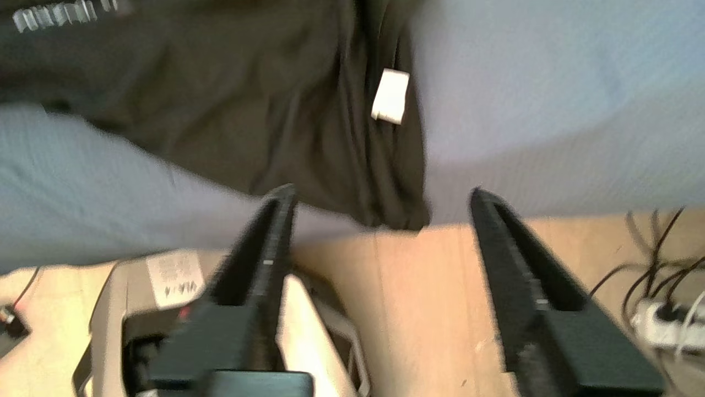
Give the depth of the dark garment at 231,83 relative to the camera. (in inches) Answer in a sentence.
From the viewpoint of this photo, the dark garment at 231,83 is 10.5 inches away.
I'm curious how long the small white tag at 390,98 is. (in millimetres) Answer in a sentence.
The estimate for the length of the small white tag at 390,98 is 37 millimetres.
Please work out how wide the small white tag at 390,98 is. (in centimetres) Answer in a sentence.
The small white tag at 390,98 is approximately 2.2 centimetres in width.
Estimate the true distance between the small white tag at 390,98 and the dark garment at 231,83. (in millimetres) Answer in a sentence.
The Euclidean distance from the small white tag at 390,98 to the dark garment at 231,83 measures 121 millimetres.
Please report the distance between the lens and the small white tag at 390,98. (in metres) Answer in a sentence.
Along the camera's viewing axis, the small white tag at 390,98 is 0.266 metres out.
